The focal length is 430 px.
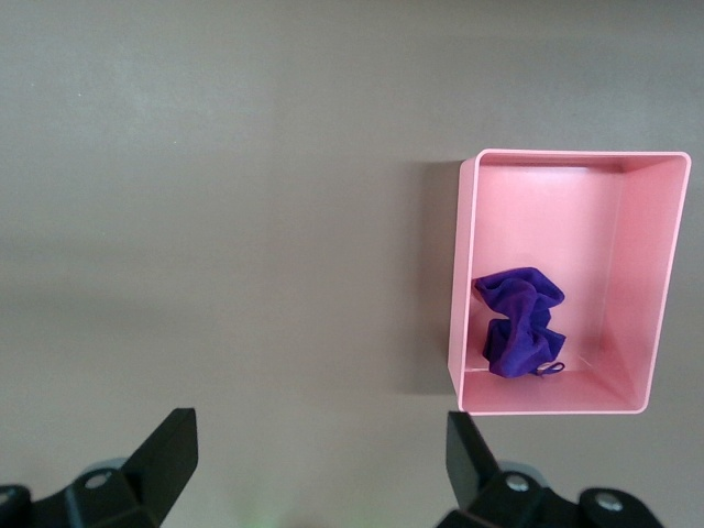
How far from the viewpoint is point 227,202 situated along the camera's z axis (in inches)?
22.28

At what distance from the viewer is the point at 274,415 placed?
636 mm

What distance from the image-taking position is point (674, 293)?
0.603 m

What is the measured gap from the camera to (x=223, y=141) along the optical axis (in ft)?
1.802

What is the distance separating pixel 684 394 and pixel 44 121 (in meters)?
0.980

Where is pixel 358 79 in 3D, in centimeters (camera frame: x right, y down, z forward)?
(0.4, -23.5, 53.6)

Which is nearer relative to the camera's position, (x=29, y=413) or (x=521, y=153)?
(x=521, y=153)

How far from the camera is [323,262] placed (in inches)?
23.06

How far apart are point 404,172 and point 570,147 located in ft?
0.729

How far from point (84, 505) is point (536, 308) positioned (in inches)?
21.89

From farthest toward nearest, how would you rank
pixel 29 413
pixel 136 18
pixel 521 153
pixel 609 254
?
pixel 29 413 > pixel 609 254 > pixel 136 18 > pixel 521 153

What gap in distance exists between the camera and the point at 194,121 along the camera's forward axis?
1.782 ft

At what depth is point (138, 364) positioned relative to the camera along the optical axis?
0.614 m

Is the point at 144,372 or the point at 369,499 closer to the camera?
the point at 144,372

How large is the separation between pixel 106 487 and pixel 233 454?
607mm

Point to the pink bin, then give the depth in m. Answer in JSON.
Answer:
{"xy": [660, 275], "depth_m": 0.501}

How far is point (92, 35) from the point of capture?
52.0cm

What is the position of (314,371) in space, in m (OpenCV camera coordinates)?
(-0.059, 0.154, 0.621)
